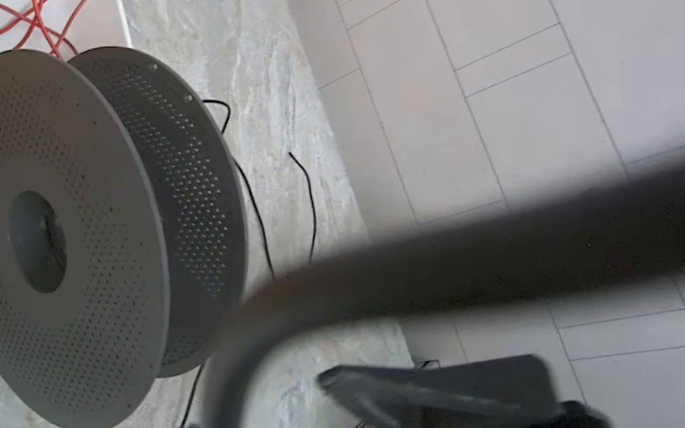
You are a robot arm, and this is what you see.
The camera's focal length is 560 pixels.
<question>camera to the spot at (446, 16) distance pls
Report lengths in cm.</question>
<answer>82.2</answer>
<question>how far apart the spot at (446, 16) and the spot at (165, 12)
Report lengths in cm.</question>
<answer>41.5</answer>
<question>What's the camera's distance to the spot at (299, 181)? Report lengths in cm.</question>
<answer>72.8</answer>
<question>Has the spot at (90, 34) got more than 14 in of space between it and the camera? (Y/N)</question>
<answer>Y.</answer>
